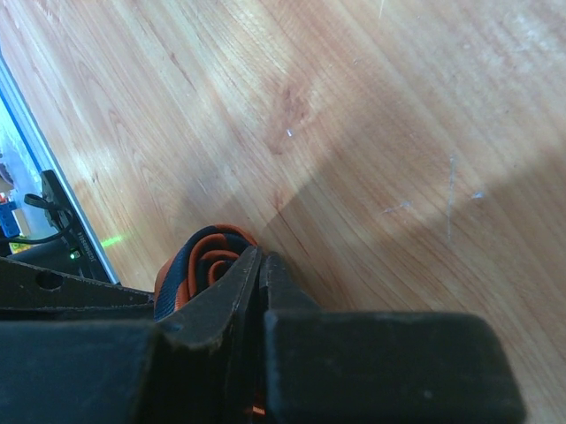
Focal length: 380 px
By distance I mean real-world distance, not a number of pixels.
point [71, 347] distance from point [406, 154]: 8.4 centimeters
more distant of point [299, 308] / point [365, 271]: point [365, 271]
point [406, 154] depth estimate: 9.5 centimeters
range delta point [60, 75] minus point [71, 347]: 24.1 centimeters
